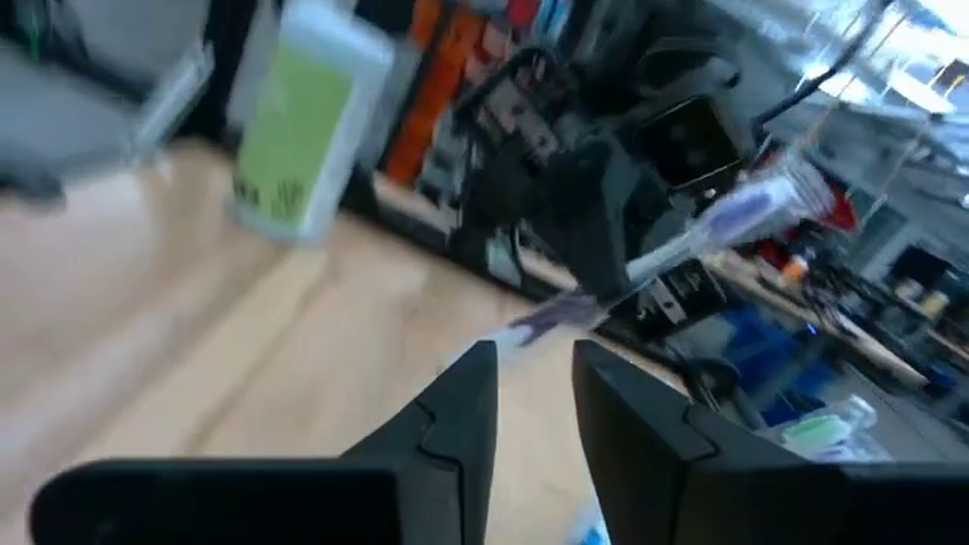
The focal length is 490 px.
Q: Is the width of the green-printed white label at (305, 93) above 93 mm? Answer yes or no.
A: no
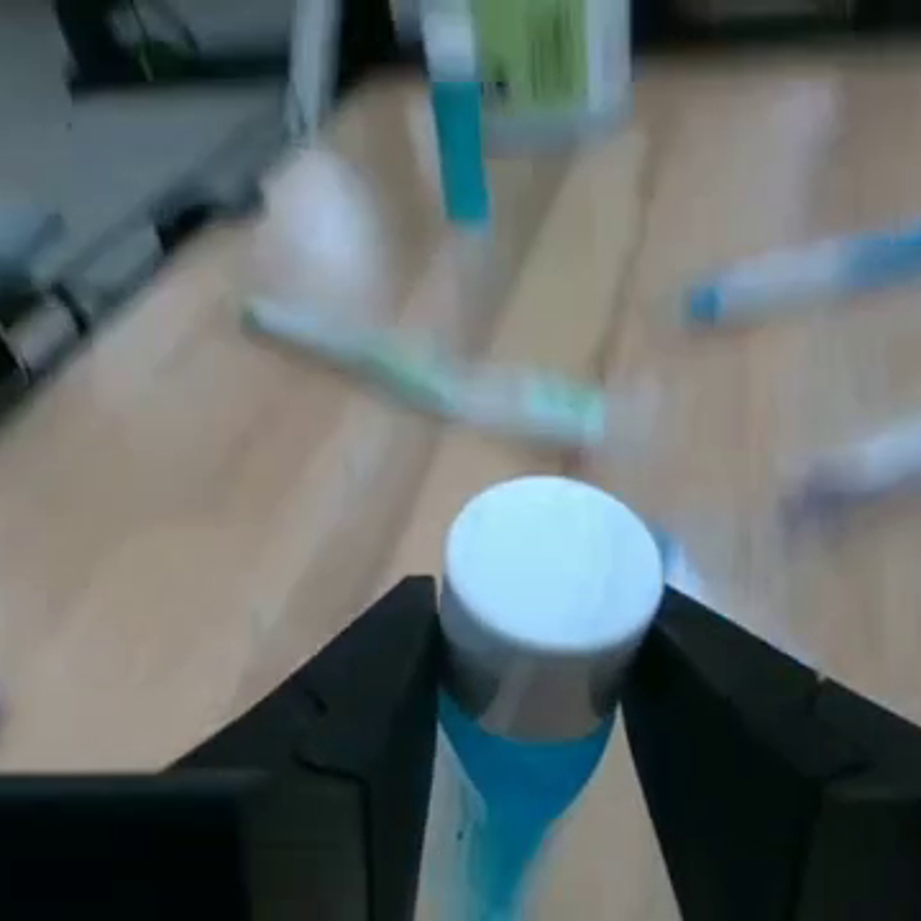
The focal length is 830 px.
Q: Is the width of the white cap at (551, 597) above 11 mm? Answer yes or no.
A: yes
